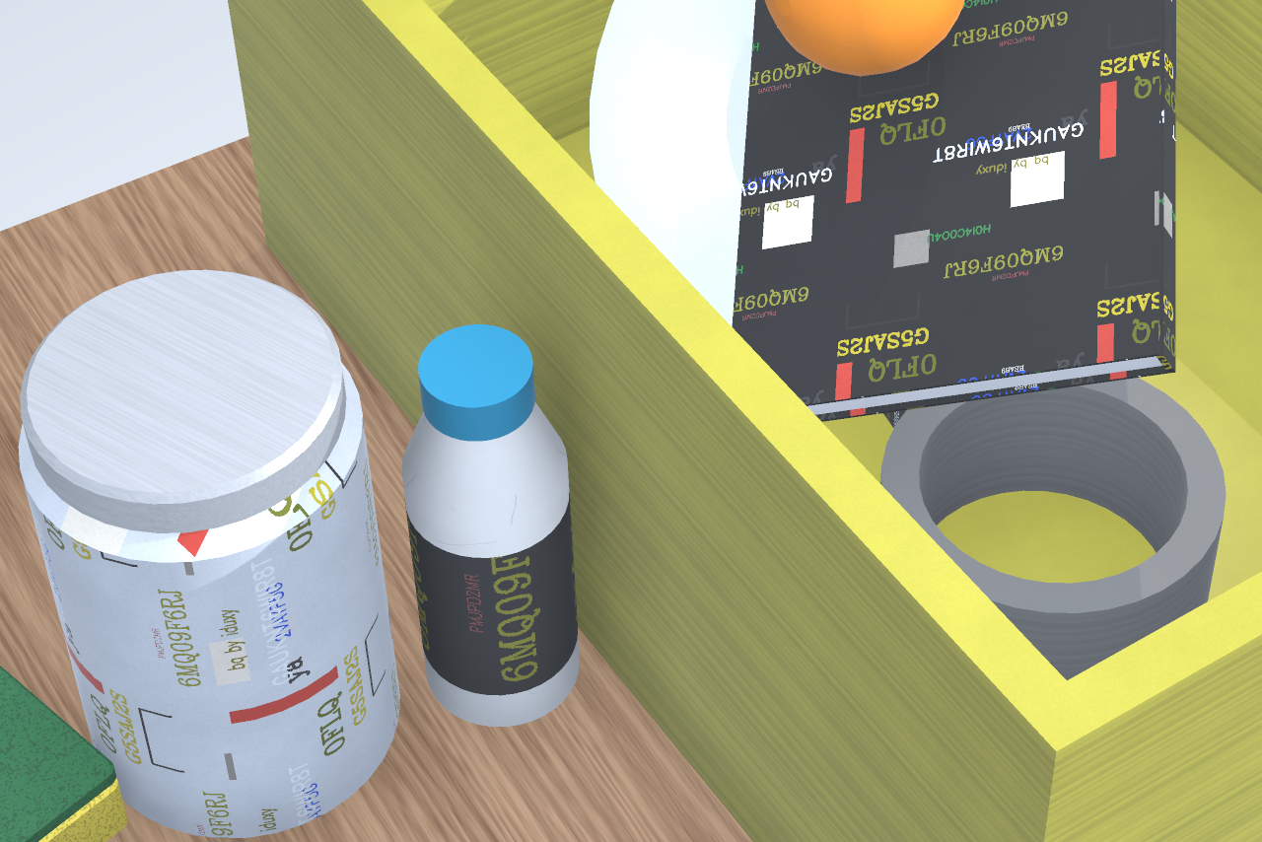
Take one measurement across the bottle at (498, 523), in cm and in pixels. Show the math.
Physical span ~ 4.4 cm
Endpoints: (409, 534), (570, 516)
Span in the image = sqrt((570 - 409)**2 + (534 - 516)**2) = 162 px
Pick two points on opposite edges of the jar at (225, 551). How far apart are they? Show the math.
Physical span ~ 8.6 cm
Endpoints: (49, 581), (376, 526)
Span in the image = sqrt((376 - 49)**2 + (581 - 526)**2) = 332 px
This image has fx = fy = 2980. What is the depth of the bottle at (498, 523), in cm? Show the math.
Depth = focal length * physical span / span in the image = 2980 * 4.4 / 162 = 80.9 cm
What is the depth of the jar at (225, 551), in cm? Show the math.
Depth = focal length * physical span / span in the image = 2980 * 8.6 / 332 = 77.2 cm
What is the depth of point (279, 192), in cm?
95.4
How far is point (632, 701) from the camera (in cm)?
86.0
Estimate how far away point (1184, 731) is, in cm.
66.5
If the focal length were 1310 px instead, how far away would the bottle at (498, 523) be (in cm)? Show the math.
Depth = focal length * physical span / span in the image = 1310 * 4.4 / 162 = 35.6 cm
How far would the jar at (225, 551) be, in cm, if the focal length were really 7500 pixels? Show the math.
Depth = focal length * physical span / span in the image = 7500 * 8.6 / 332 = 194.3 cm
